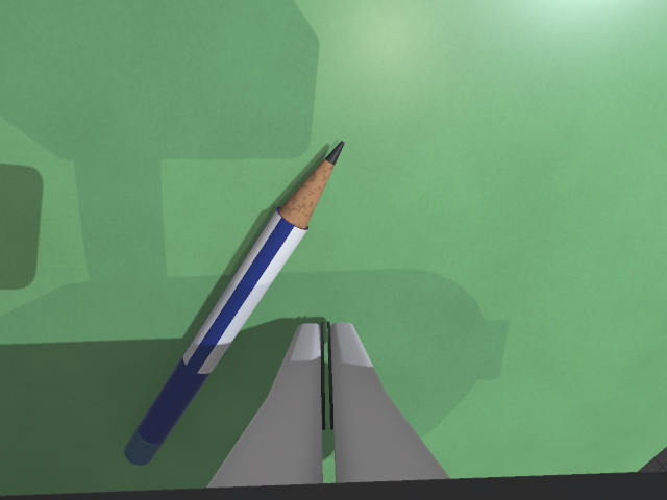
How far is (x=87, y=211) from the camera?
10.0 cm

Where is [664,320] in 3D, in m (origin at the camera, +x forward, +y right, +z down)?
(0.124, 0.098, 0.021)

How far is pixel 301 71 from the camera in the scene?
91 millimetres

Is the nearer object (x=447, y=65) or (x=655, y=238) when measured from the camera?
(x=447, y=65)

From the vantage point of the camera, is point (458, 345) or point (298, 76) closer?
point (298, 76)

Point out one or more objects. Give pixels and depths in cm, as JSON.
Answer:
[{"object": "pen", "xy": [230, 313], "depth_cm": 10.4}]

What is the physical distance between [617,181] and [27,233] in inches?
5.74

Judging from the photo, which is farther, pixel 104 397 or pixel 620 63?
pixel 104 397

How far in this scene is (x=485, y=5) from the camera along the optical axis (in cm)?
8.8

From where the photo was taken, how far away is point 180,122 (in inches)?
3.67

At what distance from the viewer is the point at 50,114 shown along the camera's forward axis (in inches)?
3.58

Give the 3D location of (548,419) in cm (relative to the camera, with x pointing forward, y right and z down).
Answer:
(13.8, 7.1, 5.6)

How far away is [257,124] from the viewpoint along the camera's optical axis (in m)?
0.10

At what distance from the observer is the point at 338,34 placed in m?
0.09

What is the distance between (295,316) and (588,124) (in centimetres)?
8.7

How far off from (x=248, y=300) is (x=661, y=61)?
0.360 ft

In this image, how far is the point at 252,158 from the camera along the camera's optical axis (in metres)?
0.10

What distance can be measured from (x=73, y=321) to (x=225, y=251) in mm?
46
